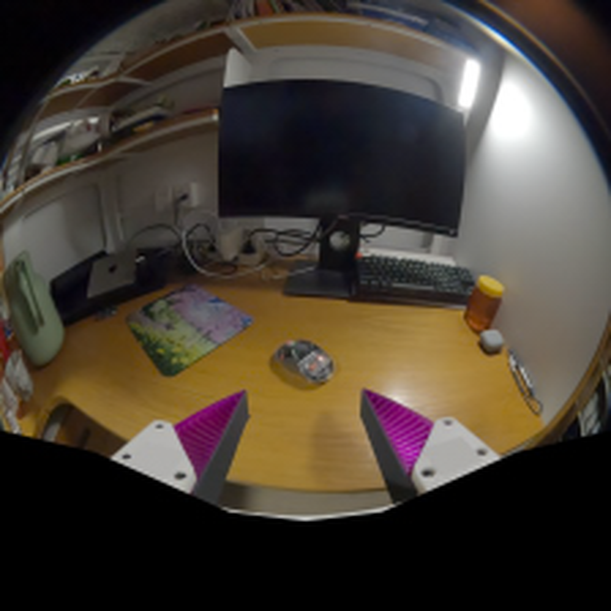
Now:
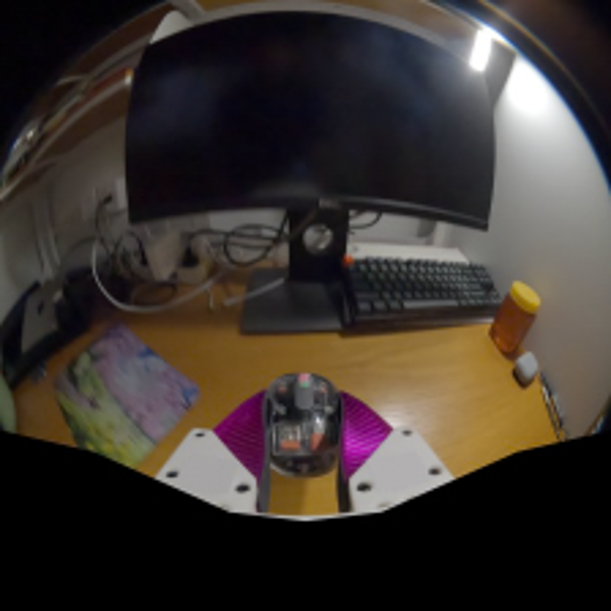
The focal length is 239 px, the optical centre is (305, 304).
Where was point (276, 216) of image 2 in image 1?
[312, 224]
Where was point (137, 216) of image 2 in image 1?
[222, 212]
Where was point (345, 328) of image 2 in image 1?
[351, 297]
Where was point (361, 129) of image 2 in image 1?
[363, 172]
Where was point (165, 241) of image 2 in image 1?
[233, 233]
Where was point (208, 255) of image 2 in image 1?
[262, 247]
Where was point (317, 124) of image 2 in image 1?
[338, 169]
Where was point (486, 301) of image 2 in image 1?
[462, 291]
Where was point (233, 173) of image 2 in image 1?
[289, 194]
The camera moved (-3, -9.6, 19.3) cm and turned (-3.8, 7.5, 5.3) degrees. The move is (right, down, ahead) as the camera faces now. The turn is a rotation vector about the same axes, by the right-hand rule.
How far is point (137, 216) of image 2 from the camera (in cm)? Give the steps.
Same point in image 1: (222, 212)
Lens distortion: too large to triangulate
Estimated depth ≈ 24.9 cm
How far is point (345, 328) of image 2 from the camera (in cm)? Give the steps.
Same point in image 1: (351, 297)
Lens distortion: small
Corrected for the turn = (351, 297) rotated by (3.8, -7.5, -5.3) degrees = (318, 279)
Shift in y = 279 - 328 = -49 px
Pixels from centre = 279 - 304 = -25 px
Depth = (focal length · move down - pixels from centre · move ahead) / shift = (239 · (-9.6) - (-25) · 19.3) / (-49) = (-2294.4 - (-482.5)) / (-49) = -1811.9 / (-49) = 37.0 cm
